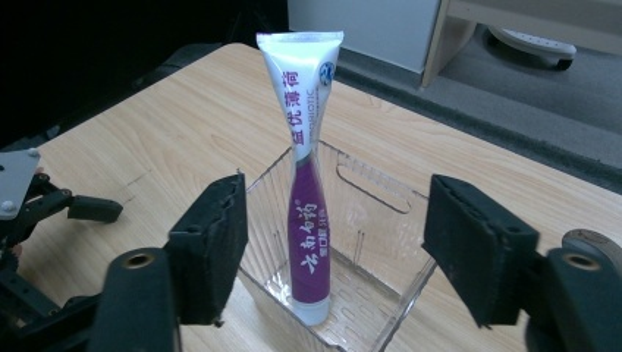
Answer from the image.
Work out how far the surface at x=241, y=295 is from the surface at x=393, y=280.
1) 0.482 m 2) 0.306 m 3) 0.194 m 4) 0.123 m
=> 4
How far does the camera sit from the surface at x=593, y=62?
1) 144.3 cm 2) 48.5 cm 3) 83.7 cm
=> 1
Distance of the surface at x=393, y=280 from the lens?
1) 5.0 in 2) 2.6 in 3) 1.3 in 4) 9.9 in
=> 4
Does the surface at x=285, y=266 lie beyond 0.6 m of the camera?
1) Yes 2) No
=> 2
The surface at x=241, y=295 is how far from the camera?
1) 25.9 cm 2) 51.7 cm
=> 1
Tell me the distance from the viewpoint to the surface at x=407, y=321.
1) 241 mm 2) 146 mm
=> 1
